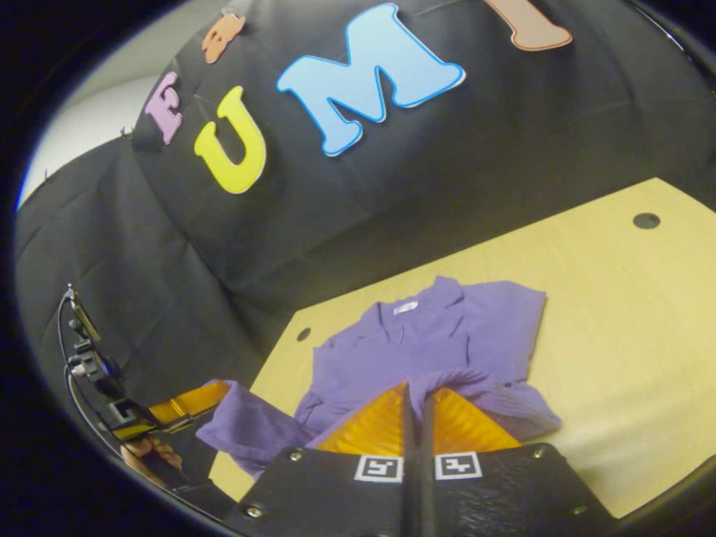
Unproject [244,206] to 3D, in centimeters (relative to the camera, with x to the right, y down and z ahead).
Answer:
(-35.6, -21.0, 76.0)

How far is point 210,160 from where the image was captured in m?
0.700

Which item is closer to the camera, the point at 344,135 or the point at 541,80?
the point at 541,80

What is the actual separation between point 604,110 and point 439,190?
41.4cm

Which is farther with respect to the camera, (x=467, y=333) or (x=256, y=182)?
(x=256, y=182)

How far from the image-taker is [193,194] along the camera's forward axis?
0.836 meters

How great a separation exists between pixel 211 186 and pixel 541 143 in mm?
928

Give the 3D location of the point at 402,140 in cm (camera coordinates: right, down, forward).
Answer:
(7.5, -28.4, 46.7)

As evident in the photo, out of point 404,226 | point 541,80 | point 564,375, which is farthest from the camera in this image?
point 404,226

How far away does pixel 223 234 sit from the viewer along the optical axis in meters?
0.891

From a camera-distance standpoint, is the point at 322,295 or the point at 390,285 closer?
the point at 390,285

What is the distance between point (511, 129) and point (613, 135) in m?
0.228

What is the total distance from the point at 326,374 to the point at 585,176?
2.166ft

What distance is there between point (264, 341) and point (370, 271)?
880 millimetres

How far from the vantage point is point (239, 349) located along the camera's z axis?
121.7 centimetres

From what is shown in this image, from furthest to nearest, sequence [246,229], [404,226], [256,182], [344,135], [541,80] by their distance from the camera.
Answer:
[246,229], [256,182], [404,226], [344,135], [541,80]

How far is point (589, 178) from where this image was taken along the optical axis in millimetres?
354

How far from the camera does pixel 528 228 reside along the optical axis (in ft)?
1.521

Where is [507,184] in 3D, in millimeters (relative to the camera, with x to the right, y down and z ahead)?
(282, -189, 441)

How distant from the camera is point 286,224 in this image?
73.2cm

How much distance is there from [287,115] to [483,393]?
68.0 cm

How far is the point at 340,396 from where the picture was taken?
0.373 metres

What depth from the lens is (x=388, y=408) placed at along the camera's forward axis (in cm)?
11.4
